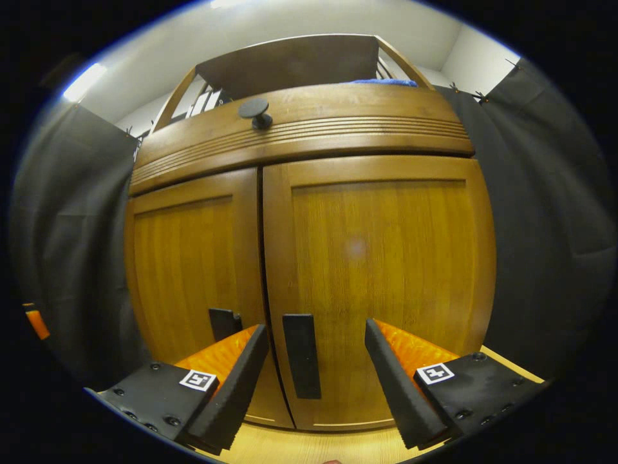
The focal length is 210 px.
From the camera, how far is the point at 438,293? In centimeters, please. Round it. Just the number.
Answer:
19
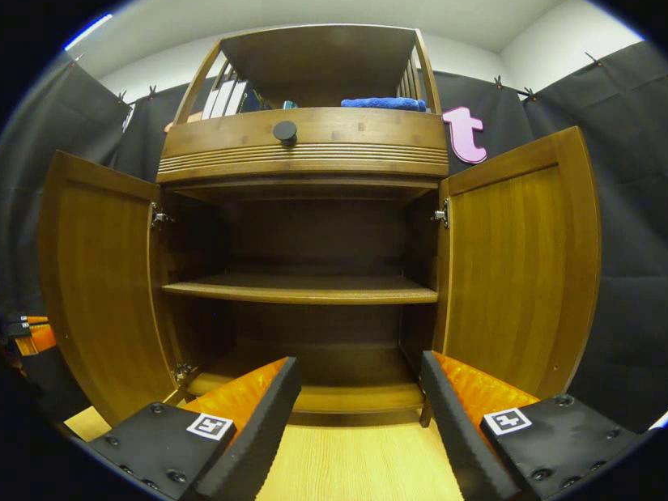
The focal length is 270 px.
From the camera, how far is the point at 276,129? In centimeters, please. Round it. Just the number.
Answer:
39
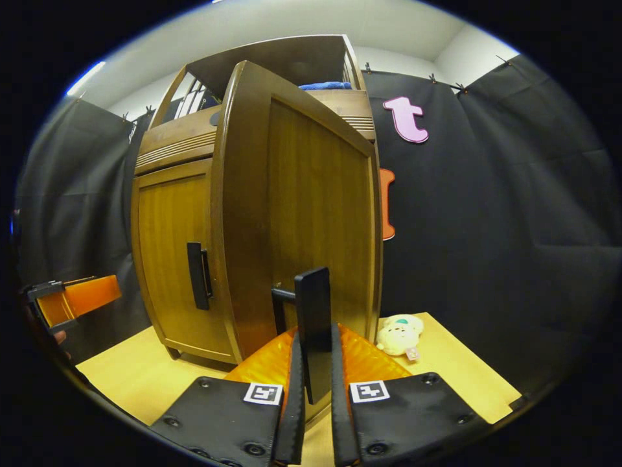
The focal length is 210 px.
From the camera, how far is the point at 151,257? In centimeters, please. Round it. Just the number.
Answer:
38
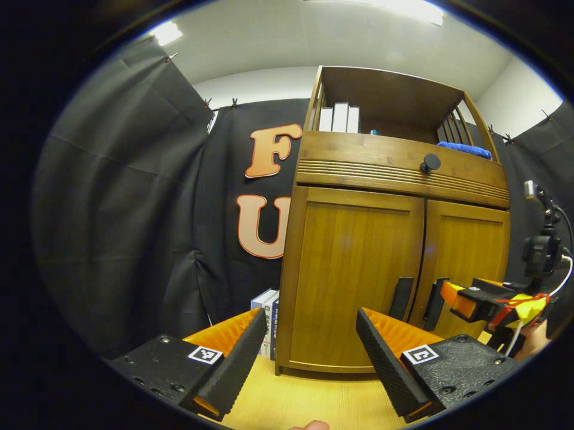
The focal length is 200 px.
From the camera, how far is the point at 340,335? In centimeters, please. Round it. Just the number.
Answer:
31
